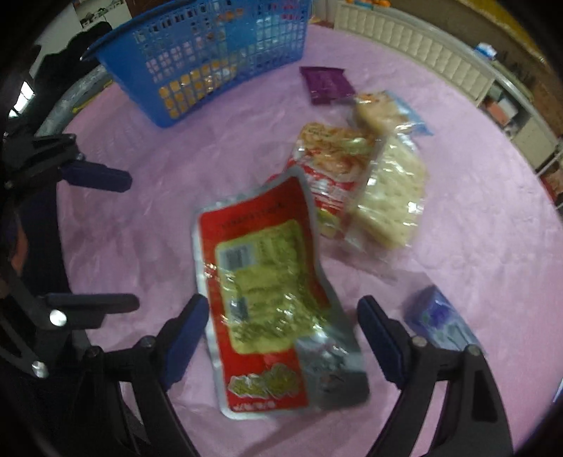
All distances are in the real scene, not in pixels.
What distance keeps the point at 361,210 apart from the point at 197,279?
0.107m

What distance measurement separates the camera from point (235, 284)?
0.408 ft

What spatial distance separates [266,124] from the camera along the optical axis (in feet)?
0.559

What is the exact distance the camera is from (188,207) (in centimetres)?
14.6

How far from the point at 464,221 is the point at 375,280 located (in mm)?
103

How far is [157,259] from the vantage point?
0.134 metres

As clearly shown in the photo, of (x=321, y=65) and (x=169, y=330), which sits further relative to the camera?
(x=321, y=65)

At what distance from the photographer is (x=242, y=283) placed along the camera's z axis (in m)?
0.124

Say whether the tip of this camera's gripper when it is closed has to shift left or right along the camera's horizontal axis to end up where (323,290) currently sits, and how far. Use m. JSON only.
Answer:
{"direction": "right", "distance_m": 0.022}

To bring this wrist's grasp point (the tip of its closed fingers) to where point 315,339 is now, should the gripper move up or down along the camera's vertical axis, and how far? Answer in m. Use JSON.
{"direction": "down", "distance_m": 0.021}

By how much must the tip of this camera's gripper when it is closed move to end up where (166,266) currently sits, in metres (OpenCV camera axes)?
(-0.081, -0.017, 0.003)

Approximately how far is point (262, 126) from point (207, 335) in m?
0.169

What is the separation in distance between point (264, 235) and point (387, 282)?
0.275 feet

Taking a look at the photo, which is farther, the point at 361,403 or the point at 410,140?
the point at 410,140

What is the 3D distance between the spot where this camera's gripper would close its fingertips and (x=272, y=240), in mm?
36

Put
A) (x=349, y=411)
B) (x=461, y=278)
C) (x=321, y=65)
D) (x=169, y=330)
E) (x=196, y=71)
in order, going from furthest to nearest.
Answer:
(x=321, y=65) → (x=196, y=71) → (x=461, y=278) → (x=349, y=411) → (x=169, y=330)

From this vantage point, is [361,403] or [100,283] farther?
[100,283]

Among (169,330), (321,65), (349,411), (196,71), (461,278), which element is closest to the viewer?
(169,330)

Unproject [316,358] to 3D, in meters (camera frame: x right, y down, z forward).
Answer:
(0.019, 0.068, 0.108)

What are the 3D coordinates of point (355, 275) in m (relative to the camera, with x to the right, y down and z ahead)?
(0.045, 0.023, 0.126)

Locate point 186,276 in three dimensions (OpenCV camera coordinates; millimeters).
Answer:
(-63, 25, 130)

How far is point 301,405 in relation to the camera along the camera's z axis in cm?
9.9

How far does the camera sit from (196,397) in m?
0.103

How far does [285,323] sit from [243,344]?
28 mm

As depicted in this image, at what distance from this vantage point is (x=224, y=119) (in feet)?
0.578

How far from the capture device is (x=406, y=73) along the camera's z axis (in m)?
0.209

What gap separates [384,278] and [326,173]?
82 mm
